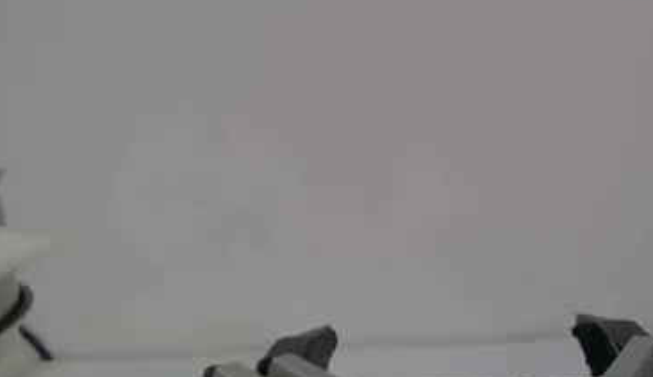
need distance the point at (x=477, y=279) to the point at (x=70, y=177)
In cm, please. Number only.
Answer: 42.4
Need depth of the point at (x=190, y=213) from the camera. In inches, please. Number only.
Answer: 24.5
